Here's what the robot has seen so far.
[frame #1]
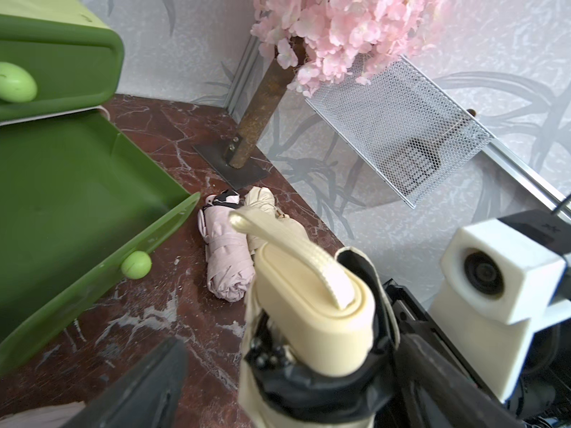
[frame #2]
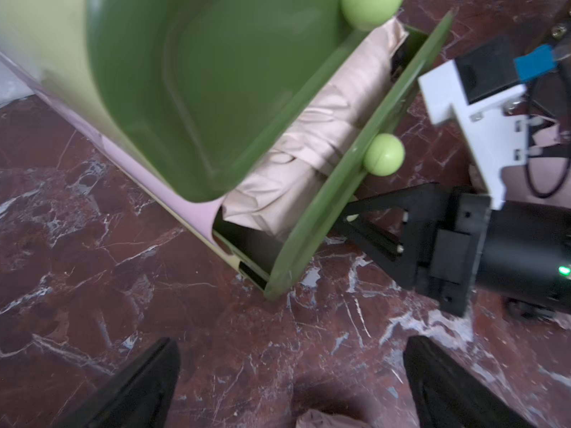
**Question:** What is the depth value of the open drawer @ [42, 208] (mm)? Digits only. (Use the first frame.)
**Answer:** 239

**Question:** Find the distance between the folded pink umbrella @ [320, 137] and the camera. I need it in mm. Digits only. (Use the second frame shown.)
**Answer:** 128

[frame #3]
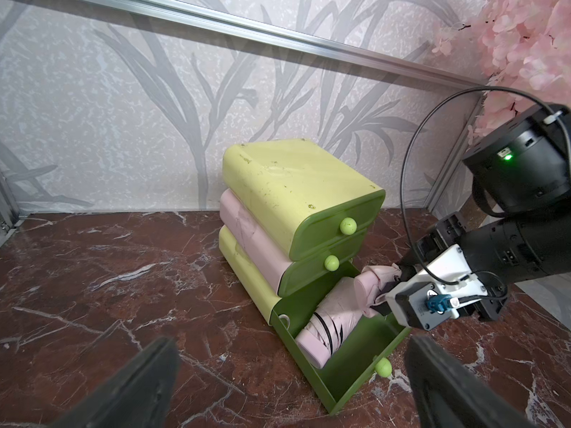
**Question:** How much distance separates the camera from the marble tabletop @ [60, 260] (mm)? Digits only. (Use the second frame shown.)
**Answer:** 253

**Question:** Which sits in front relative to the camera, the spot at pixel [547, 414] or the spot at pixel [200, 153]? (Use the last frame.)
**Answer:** spot at pixel [547, 414]

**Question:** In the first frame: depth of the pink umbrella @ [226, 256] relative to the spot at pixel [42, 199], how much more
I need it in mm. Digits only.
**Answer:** 110

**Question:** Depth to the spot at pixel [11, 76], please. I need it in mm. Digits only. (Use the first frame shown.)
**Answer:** 166

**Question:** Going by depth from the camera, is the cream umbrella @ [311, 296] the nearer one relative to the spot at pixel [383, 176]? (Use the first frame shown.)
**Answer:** yes

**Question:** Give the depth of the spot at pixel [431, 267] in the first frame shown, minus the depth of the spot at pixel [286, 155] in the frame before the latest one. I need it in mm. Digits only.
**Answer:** 490

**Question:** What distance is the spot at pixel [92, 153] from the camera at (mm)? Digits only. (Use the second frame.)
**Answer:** 305

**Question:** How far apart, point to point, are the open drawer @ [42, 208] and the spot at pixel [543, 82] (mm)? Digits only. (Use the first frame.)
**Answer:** 780

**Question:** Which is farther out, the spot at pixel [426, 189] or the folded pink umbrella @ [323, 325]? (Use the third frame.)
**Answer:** spot at pixel [426, 189]

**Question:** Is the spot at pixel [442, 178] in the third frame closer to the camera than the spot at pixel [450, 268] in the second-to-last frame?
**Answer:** no

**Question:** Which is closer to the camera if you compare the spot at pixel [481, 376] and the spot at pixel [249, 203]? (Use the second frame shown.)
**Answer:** spot at pixel [249, 203]

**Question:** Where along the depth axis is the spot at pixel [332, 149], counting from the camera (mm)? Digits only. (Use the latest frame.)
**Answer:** 685

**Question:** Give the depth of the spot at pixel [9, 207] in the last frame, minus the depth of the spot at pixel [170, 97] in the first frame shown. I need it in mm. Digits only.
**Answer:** -154

